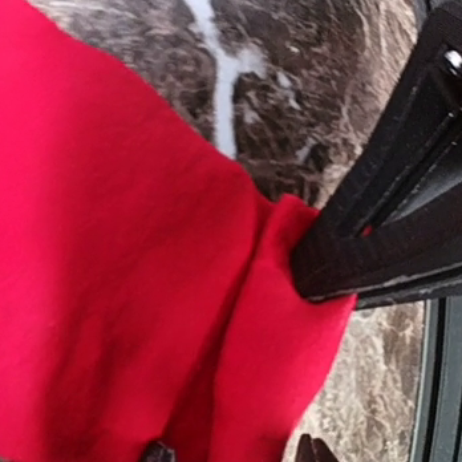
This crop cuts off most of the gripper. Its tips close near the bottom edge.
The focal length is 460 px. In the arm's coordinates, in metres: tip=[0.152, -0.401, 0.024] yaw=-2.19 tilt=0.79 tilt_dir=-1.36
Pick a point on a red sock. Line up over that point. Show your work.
Red sock: at (33, 244)
Going straight down, the gripper lands at: (231, 455)
Error right in the picture ≈ -0.039 m
Error up in the picture ≈ 0.046 m
Picture right, in the arm's axes = (cos(yaw), sin(yaw)) = (cos(-2.19), sin(-2.19)) = (-0.580, -0.814)
Picture up, in the arm's axes = (-sin(yaw), cos(yaw)) = (0.814, -0.580)
Move = error right * picture right + error up * picture up = -0.039 * (-0.580, -0.814) + 0.046 * (0.814, -0.580) = (0.060, 0.005) m
Goal = tip + move = (0.152, -0.401) + (0.060, 0.005) = (0.212, -0.396) m
Distance to move = sqrt(0.060^2 + 0.005^2) = 0.060 m
Already lined up (within 0.02 m)? 0.060 >= 0.02, so no
